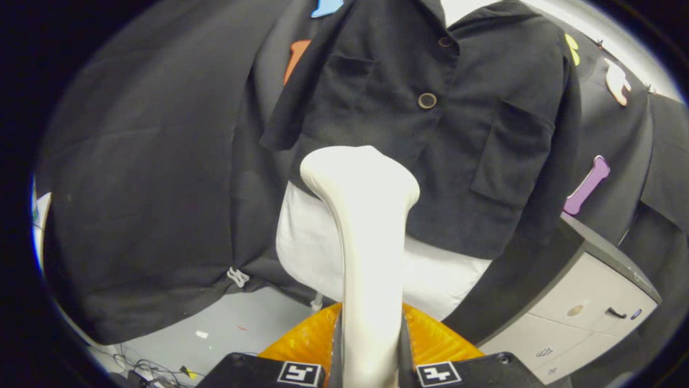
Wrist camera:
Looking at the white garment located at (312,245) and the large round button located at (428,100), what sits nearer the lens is the large round button.
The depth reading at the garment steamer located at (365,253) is 12.4 cm.
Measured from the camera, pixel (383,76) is 27.5 cm away.
